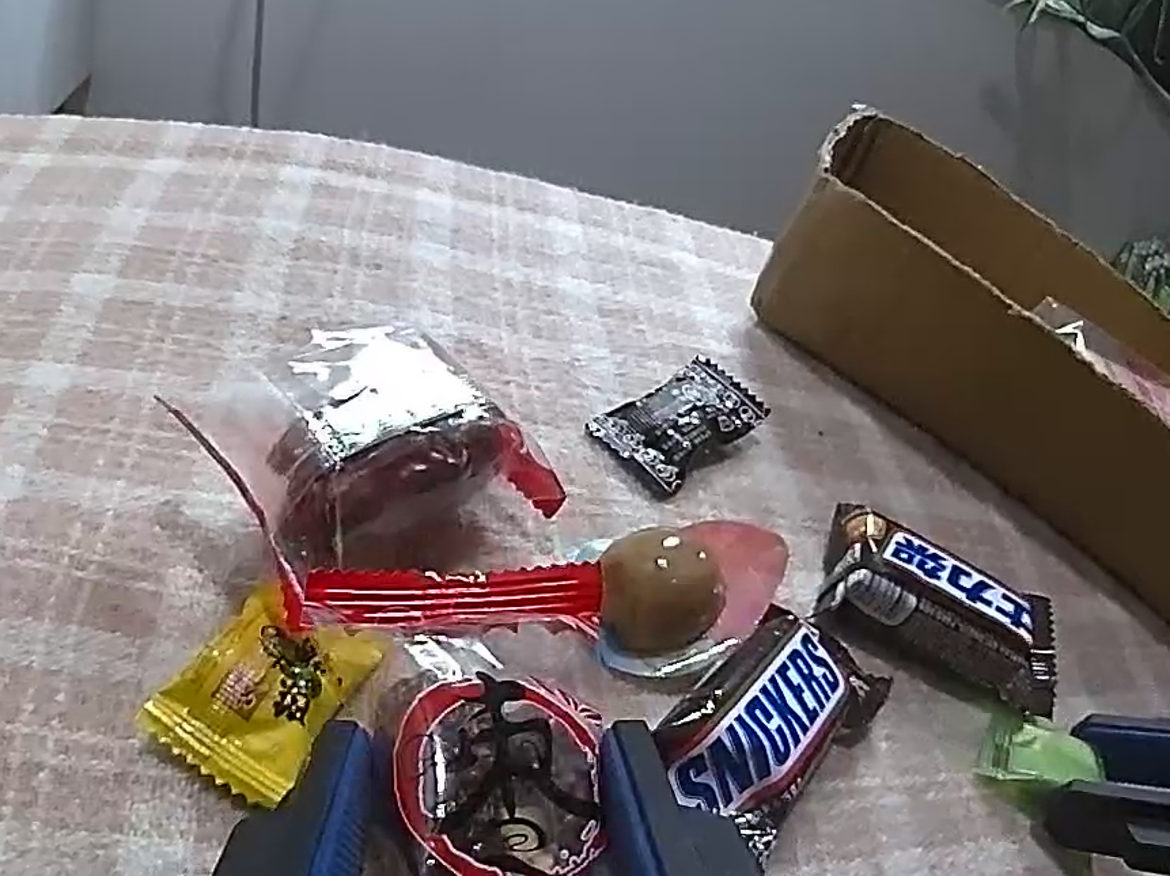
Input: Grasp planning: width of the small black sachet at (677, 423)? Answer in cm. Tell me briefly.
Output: I'd estimate 2.4 centimetres.
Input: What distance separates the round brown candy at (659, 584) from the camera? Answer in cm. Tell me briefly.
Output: The camera is 16.7 centimetres from the round brown candy at (659, 584).
